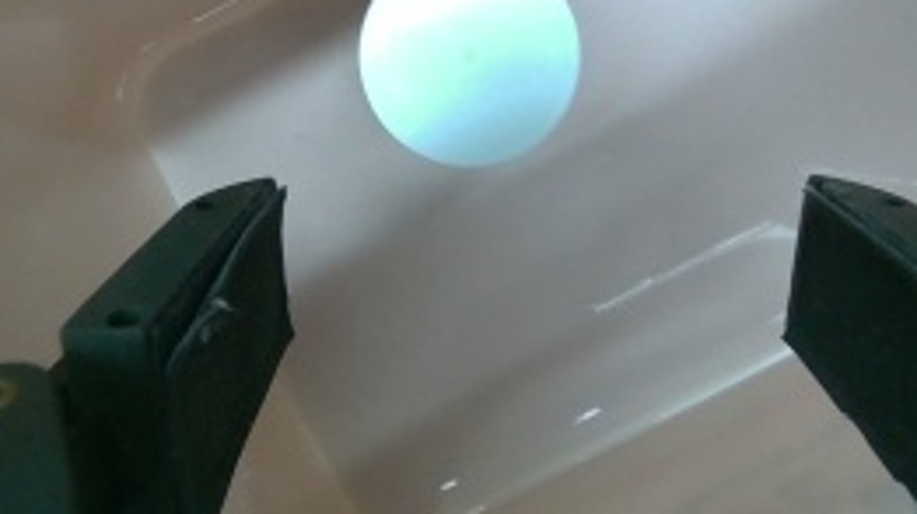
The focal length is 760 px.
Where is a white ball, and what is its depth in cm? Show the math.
Location: (470, 57)
Opposite edges: (358, 54), (579, 54)
Apparent size = 579 − 358 = 221 px
Real size ≈ 3.9 cm
Distance = focal length × real size / apparent size = 760 × 3.9 / 221 = 13.4 cm
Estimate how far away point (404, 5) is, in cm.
13.3
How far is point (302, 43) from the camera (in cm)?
18.5
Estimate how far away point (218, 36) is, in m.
0.183
